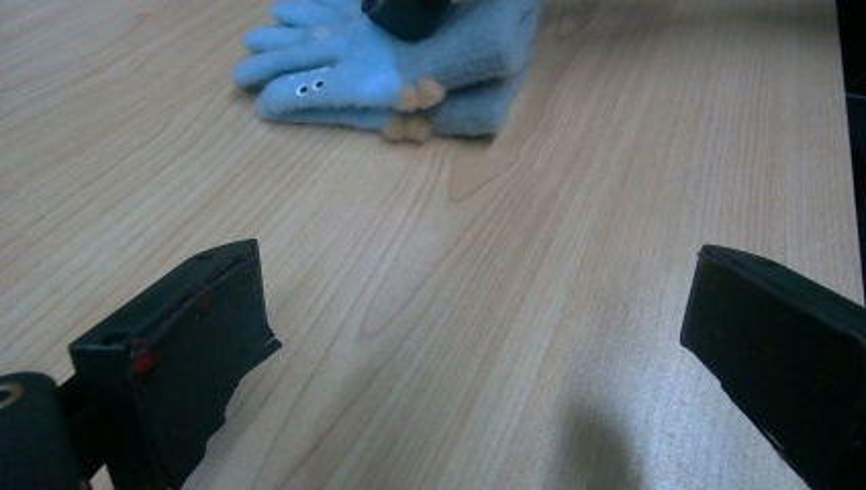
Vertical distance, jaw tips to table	2.1 centimetres
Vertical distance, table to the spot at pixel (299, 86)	1.7 centimetres
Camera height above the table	11.5 centimetres
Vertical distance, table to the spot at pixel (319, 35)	2.4 centimetres
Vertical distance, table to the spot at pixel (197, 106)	0.0 centimetres
